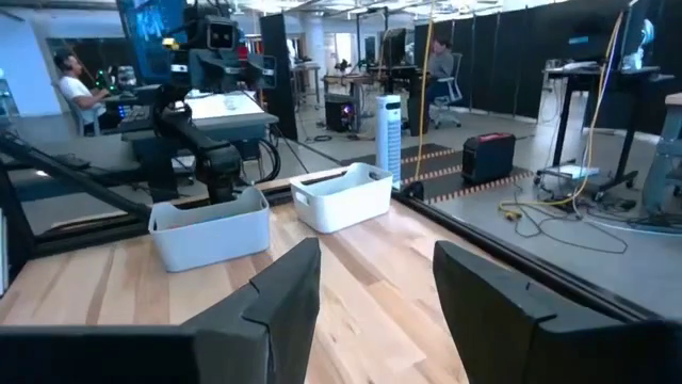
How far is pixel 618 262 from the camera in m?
2.02

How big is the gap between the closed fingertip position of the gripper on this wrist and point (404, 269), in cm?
46.8

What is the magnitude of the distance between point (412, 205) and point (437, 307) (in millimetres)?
334

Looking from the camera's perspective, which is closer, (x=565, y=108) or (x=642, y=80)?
(x=642, y=80)

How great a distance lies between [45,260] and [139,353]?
796mm

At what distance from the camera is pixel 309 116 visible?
4998 mm

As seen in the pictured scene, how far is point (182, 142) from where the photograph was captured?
79.7 centimetres

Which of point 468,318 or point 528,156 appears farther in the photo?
point 528,156

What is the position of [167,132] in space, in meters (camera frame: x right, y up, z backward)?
(-0.428, 0.148, -0.832)

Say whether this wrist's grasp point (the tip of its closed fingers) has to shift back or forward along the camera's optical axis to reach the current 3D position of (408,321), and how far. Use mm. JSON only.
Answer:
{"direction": "forward", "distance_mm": 336}

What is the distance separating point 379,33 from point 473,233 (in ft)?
16.30

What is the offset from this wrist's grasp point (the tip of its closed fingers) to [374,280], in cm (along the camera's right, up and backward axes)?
(3.5, -11.3, -42.4)

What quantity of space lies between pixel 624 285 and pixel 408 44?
13.264ft

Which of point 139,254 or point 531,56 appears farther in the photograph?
point 531,56

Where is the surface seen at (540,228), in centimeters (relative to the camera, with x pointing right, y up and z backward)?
(138.7, -24.6, -244.4)

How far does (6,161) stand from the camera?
59.1 cm

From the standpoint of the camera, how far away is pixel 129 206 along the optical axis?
0.66 metres

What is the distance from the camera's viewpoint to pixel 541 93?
4419 mm

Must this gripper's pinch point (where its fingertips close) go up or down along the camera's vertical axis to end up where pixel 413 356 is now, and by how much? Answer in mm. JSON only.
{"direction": "down", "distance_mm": 166}

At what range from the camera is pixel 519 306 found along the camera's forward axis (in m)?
0.06

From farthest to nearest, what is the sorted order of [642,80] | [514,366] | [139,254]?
[642,80] → [139,254] → [514,366]

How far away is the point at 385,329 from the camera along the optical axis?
43.5cm

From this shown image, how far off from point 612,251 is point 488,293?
8.735 feet

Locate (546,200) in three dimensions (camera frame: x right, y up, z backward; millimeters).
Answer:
(1694, -50, -2905)

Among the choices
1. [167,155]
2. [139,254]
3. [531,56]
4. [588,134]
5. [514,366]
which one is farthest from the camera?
[531,56]

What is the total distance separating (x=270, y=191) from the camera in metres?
0.86

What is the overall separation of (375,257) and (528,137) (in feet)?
14.96
